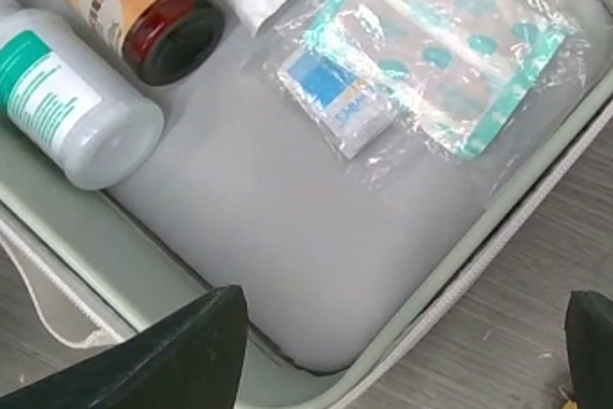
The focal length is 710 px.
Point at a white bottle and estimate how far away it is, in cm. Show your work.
Pixel: (29, 67)
Endpoints: (5, 112), (77, 37)
Span in the image = √((77 - 5)² + (112 - 37)²) = 104 px
Actual span ≈ 4.1 cm
Depth = focal length × actual span / span in the image = 710 × 4.1 / 104 = 28.0 cm
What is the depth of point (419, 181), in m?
0.300
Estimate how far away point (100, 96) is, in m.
0.271
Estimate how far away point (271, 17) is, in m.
0.308
